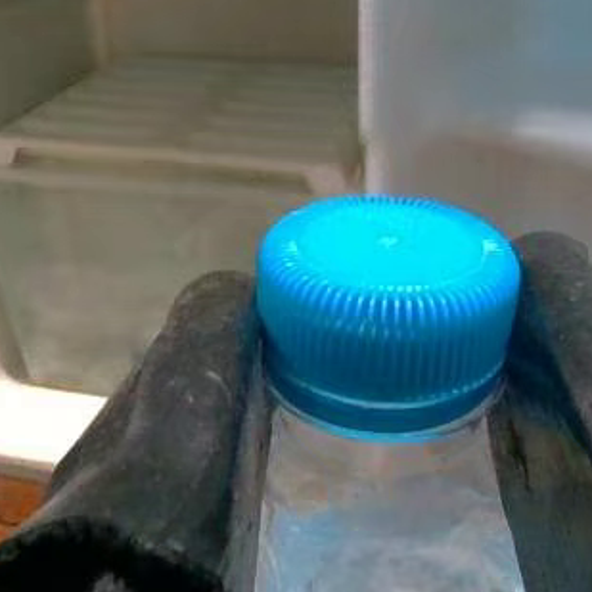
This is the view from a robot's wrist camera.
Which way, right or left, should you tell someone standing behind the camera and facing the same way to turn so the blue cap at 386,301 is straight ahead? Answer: right
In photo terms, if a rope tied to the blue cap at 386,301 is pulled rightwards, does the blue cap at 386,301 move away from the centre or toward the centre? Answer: away from the centre
